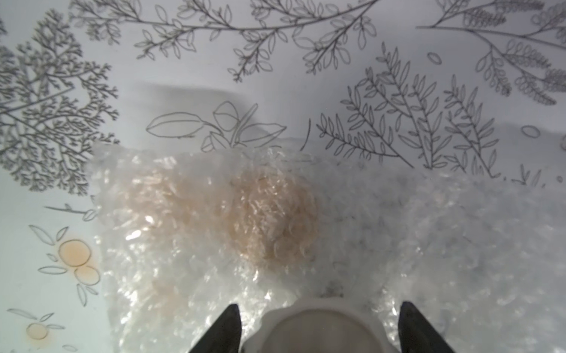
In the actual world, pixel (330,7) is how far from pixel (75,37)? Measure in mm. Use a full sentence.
The actual distance between pixel (330,7) and pixel (75,37) is close to 87mm.
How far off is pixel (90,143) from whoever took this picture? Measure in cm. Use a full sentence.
Pixel (90,143) has a depth from the camera of 10.4cm.
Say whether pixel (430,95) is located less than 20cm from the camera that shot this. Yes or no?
yes
